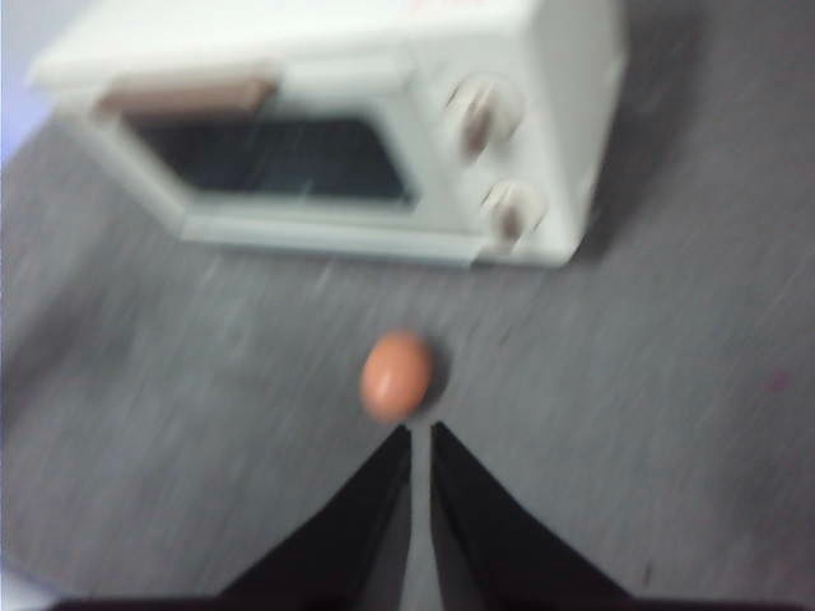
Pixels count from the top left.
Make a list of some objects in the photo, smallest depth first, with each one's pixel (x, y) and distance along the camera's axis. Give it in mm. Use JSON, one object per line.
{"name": "white toaster oven", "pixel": [464, 131], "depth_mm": 289}
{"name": "orange egg", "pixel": [396, 374], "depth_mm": 362}

